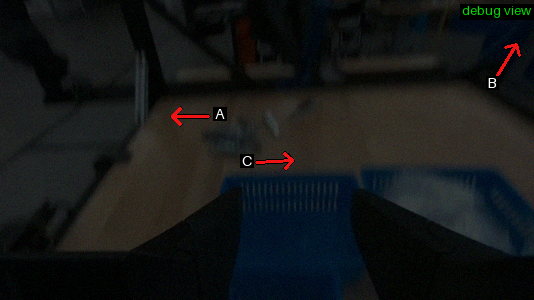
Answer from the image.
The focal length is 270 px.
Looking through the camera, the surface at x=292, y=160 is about forty-two centimetres away.
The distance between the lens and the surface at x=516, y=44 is two hundred forty-six centimetres.
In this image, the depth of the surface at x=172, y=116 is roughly fifty-seven centimetres.
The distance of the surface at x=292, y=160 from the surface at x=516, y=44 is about three hundred twenty centimetres.
